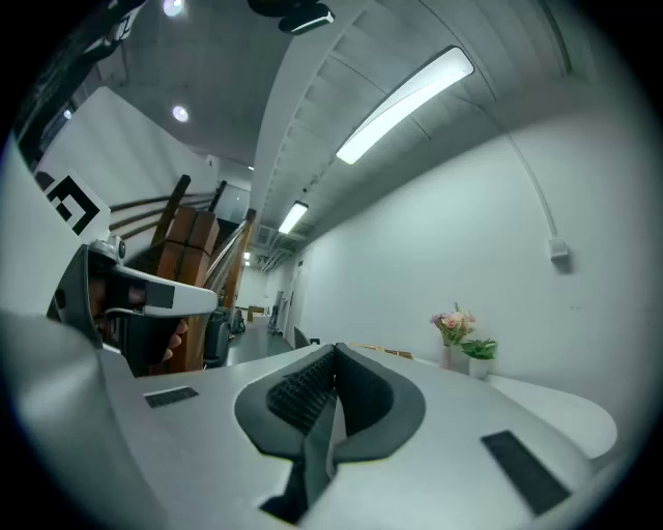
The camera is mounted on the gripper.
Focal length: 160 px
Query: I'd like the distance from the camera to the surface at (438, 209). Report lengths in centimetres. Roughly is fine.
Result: approximately 101 centimetres
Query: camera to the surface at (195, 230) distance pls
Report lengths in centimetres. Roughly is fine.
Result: approximately 48 centimetres
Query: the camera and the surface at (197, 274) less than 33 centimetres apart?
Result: no
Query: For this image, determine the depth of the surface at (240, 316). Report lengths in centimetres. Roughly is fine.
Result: approximately 364 centimetres
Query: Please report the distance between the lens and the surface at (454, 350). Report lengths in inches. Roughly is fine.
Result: approximately 26 inches
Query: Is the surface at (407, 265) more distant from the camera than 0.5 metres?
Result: yes
